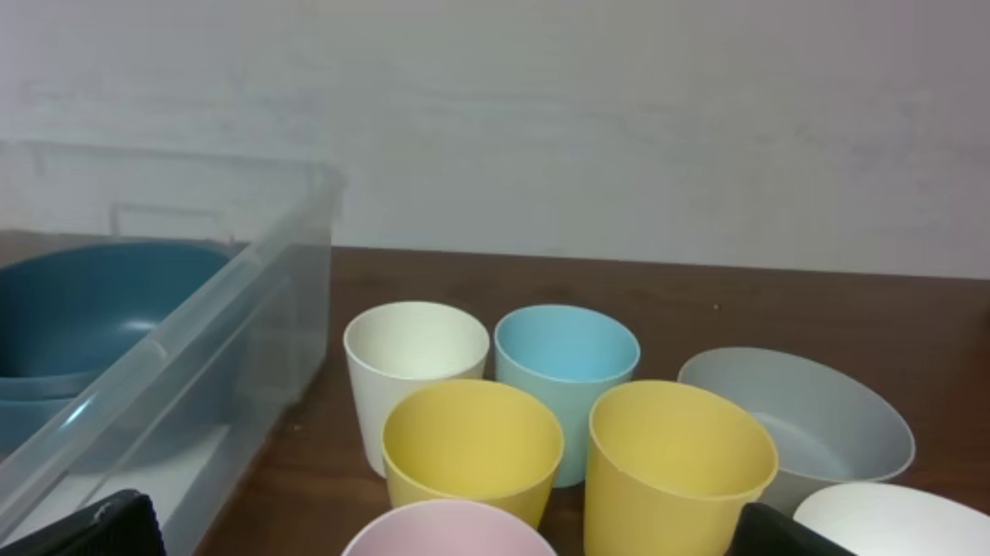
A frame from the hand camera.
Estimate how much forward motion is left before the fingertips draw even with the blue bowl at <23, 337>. 25 cm
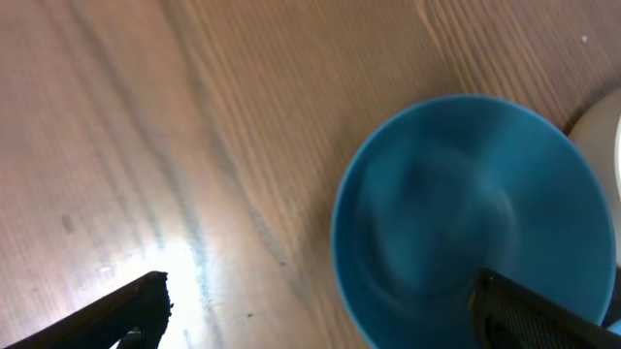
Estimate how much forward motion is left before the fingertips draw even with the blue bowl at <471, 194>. 14 cm
